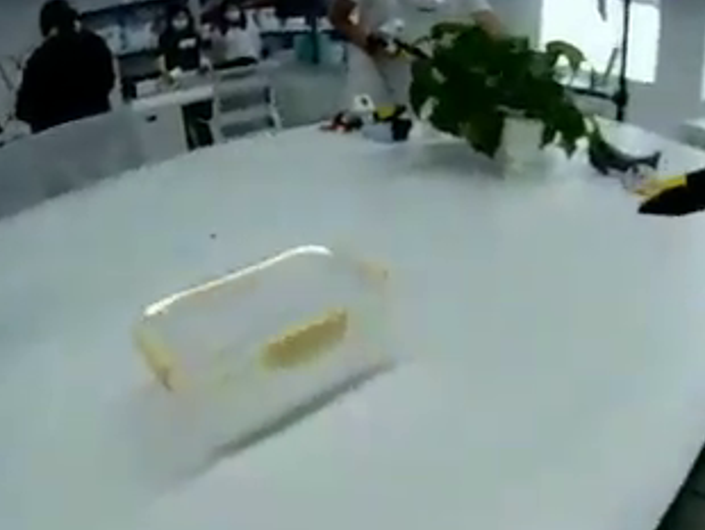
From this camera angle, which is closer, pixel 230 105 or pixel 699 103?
pixel 230 105

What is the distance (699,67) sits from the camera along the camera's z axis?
4003 millimetres

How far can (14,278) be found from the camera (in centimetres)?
59.9

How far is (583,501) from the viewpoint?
253mm

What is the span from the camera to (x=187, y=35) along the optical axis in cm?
373.9

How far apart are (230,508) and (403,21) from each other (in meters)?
1.71

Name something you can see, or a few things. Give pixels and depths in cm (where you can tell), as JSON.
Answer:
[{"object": "potted plant", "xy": [503, 73], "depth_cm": 80.0}, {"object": "container", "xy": [262, 321]}, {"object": "white table", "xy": [378, 512], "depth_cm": 25.8}]

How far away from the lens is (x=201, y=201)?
2.592ft

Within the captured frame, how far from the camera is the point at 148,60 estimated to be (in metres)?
4.32

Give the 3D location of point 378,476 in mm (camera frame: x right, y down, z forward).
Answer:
(16, 132, 283)

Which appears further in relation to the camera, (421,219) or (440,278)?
(421,219)

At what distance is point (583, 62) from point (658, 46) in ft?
16.66

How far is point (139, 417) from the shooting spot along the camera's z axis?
337 mm

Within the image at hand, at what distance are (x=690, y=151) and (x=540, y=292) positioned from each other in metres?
1.46

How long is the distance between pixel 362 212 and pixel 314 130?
65.9 centimetres

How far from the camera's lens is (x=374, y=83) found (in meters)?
1.60

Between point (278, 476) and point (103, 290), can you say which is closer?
point (278, 476)

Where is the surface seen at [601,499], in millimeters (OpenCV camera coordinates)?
(163, 143, 254)
